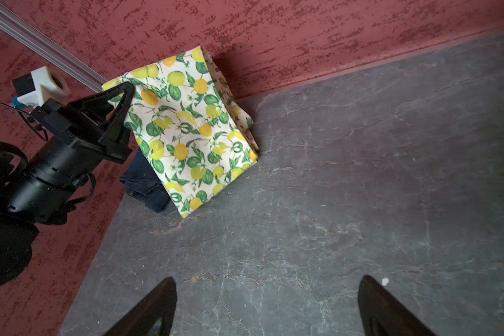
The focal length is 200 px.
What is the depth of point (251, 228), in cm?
30.8
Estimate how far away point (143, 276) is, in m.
0.40
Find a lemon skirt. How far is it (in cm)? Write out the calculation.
Location: (189, 130)
Edges: (142, 152), (232, 96)
Apparent size = sqrt((232 - 142)**2 + (152 - 96)**2) = 106 px
Real size ~ 16.7 cm
Depth = focal length * real size / apparent size = 200 * 16.7 / 106 = 31.5 cm
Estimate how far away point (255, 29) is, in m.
0.33
